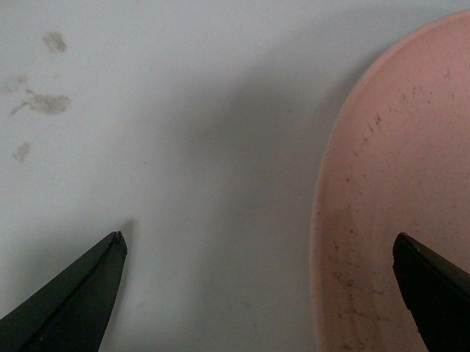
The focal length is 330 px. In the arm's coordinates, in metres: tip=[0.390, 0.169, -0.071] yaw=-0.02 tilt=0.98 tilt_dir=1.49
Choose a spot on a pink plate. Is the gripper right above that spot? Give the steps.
Pink plate: pixel (405, 160)
Where the gripper would land: (243, 245)
Gap right in the image: about 0.064 m
Gap up in the image: about 0.034 m
Image right, in the arm's axes = (cos(yaw), sin(yaw)) = (cos(-0.02), sin(-0.02)) = (1.000, -0.020)
Image up, in the arm's axes = (-sin(yaw), cos(yaw)) = (0.020, 1.000)
Move = gap right * image right + gap up * image up = 0.064 * (1.000, -0.020) + 0.034 * (0.020, 1.000) = (0.065, 0.033) m
Goal = tip + move = (0.390, 0.169) + (0.065, 0.033) = (0.455, 0.202) m
Distance to move = sqrt(0.065^2 + 0.033^2) = 0.073 m
Lined up (within 0.02 m)? 0.073 >= 0.02, so no
